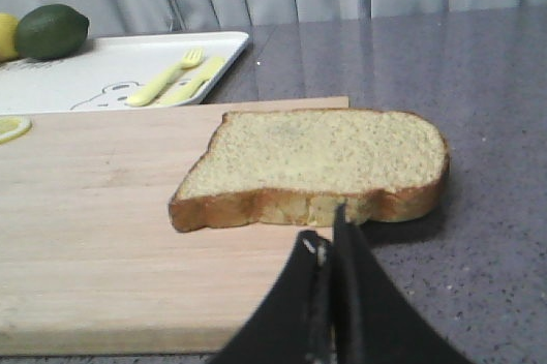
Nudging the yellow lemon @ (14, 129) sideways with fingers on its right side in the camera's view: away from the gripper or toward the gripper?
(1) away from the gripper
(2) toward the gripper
(1) away from the gripper
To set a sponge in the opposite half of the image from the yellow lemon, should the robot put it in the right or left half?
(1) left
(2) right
(2) right
